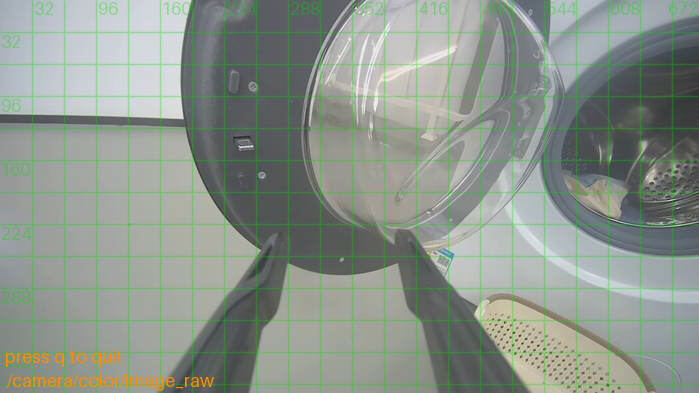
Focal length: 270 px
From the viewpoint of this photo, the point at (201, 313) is 21.8 inches away.
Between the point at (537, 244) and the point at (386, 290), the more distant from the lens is the point at (386, 290).
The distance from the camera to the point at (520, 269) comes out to 20.9 inches.
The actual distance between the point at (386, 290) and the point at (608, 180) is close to 20.7 inches.
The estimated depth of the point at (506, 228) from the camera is 20.4 inches.
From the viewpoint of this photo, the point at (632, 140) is 22.7 inches away.
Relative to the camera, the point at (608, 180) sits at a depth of 20.1 inches.
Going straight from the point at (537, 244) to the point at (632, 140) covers 14.6 inches.
